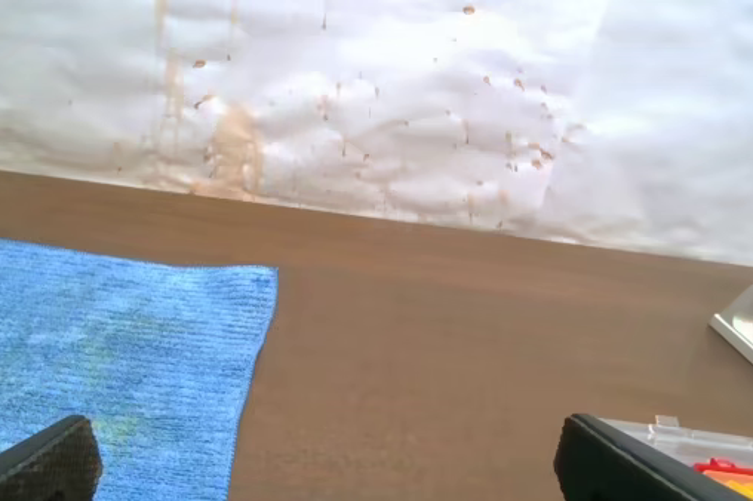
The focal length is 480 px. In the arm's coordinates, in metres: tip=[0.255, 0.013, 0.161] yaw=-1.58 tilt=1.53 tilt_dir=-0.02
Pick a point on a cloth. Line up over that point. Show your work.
Cloth: pixel (34, 334)
Where the gripper would land: below the picture
Error right in the picture ~ -0.206 m
Error up in the picture ~ 0.211 m
Picture right, in the arm's axes = (cos(yaw), sin(yaw)) = (cos(-1.58), sin(-1.58)) = (-0.009, -1.000)
Picture up, in the arm's axes = (-sin(yaw), cos(yaw)) = (1.000, -0.009)
Move = error right * picture right + error up * picture up = -0.206 * (-0.009, -1.000) + 0.211 * (1.000, -0.009) = (0.213, 0.204) m
Target = tip + move = (0.255, 0.013) + (0.213, 0.204) = (0.468, 0.217) m
Distance to move = sqrt(0.213**2 + 0.204**2) = 0.295 m
Already lined up (within 0.02 m)? 0.295 >= 0.02, so no
